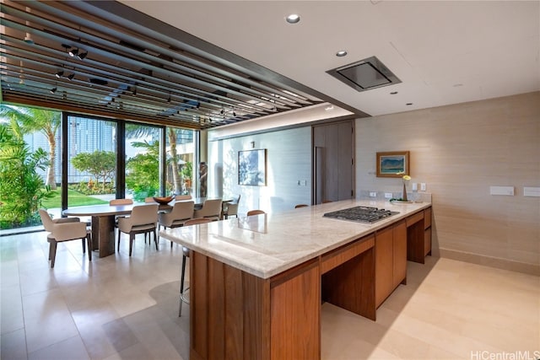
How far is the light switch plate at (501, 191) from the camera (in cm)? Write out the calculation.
Opposite edges: (489, 190), (514, 191)
True size: about 34.8 cm
Apparent size = sqrt((514 - 489)^2 + (191 - 190)^2) = 25 px
Focal length: about 250 px
Distance = focal length * true size / apparent size = 250 * 34.8 / 25 = 348.0 cm
